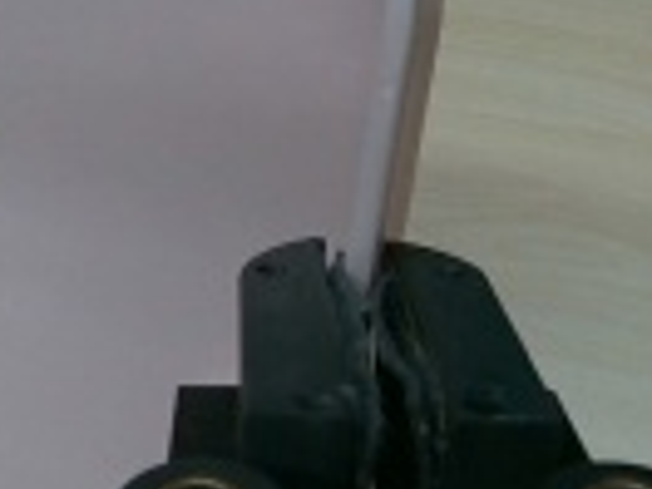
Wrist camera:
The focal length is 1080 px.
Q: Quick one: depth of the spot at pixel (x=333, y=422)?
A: About 0.079 metres
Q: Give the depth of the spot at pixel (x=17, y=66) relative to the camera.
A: About 0.169 metres
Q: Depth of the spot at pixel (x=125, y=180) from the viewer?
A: About 0.165 metres
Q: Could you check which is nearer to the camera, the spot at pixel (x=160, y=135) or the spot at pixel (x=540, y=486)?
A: The spot at pixel (x=540, y=486)
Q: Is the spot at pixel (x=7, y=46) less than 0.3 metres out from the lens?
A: Yes
